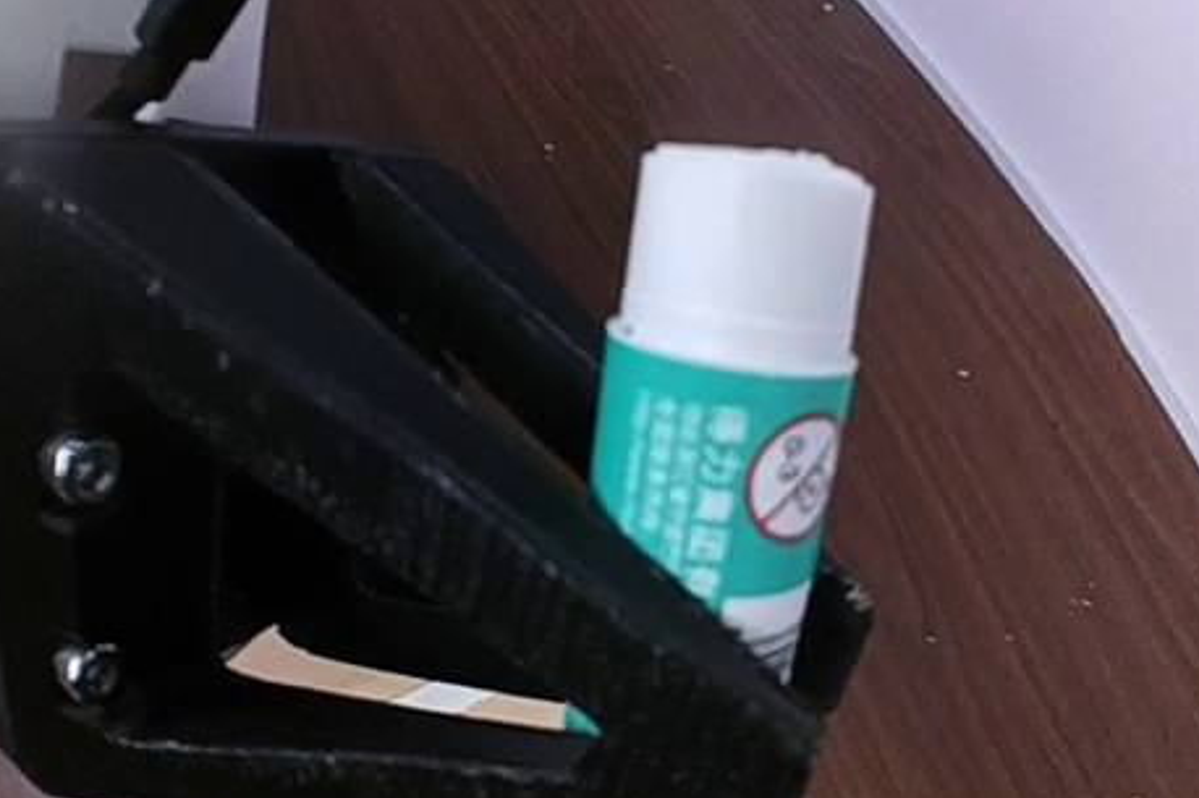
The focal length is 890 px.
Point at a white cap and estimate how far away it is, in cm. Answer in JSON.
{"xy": [750, 236], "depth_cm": 6.0}
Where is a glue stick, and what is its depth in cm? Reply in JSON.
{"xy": [726, 367], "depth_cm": 6.2}
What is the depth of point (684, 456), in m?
0.064
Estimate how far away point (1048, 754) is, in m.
0.380
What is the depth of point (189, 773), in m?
0.071
